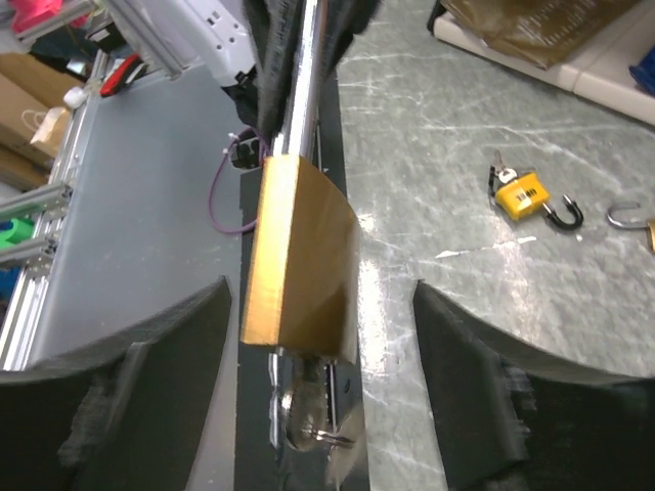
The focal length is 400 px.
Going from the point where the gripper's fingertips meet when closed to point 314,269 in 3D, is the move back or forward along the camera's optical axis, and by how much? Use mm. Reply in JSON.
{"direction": "back", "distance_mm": 53}

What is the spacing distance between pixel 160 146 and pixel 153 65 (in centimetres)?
24.9

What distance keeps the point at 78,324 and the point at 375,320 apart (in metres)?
0.473

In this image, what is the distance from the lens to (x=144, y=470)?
0.270ft

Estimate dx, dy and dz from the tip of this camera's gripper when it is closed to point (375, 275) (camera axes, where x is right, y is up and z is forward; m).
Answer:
(0.054, -0.021, 0.343)

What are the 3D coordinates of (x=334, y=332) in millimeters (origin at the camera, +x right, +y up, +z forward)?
(0, -23, 103)

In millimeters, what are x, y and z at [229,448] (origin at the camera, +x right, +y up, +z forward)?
(-120, -235, 457)

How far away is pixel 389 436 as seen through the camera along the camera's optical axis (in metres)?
0.411

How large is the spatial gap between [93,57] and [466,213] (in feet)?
4.391

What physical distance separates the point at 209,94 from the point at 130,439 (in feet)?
2.543

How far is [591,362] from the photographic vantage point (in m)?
0.379

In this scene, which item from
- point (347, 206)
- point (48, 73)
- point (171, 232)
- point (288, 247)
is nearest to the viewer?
point (288, 247)

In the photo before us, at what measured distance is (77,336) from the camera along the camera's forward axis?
61.1cm

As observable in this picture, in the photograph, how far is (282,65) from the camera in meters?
0.136

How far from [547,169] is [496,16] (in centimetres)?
22.8

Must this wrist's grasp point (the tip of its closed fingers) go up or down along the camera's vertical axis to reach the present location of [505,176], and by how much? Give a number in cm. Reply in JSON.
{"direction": "up", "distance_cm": 9.7}

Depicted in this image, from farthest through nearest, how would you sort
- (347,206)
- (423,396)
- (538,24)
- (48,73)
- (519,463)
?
(48,73)
(538,24)
(423,396)
(347,206)
(519,463)

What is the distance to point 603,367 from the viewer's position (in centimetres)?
37.5

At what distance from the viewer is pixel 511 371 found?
0.070m

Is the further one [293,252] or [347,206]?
[347,206]

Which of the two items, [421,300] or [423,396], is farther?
[423,396]

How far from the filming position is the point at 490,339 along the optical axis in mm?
91

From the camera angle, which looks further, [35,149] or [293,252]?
[35,149]

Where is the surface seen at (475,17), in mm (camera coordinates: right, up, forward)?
(194, 312, 551)

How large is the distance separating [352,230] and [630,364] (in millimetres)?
384

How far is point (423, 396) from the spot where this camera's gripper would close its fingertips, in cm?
31.7

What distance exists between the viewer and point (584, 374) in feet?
0.226
